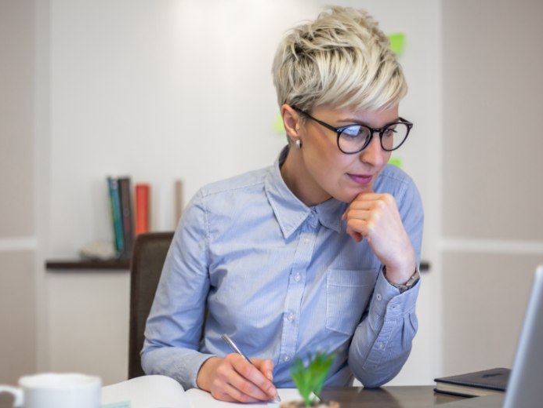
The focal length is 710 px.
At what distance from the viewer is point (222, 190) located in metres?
1.60

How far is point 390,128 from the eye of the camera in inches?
54.8

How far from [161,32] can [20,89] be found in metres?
0.68

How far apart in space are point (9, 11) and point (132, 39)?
0.54 m

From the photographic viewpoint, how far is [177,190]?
318 cm

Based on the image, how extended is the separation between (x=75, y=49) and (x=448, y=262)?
193 centimetres

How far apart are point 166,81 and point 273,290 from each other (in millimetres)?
1978

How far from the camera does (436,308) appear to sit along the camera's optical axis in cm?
316

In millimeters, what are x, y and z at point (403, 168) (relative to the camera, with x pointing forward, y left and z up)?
(3189, -596, 160)

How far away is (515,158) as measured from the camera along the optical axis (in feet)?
9.11

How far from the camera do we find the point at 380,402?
1.15 metres

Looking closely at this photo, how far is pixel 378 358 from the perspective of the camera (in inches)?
54.8

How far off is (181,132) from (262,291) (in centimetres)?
188

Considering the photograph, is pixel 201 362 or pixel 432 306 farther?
pixel 432 306

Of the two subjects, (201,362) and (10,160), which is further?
(10,160)

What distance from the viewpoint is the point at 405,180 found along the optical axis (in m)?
1.57

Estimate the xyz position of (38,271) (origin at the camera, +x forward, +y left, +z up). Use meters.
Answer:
(3.13, 1.03, -0.30)

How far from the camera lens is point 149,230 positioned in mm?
3195

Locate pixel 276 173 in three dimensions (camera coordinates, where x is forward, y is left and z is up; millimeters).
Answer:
(1579, -10, 67)

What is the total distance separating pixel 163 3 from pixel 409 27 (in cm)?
113
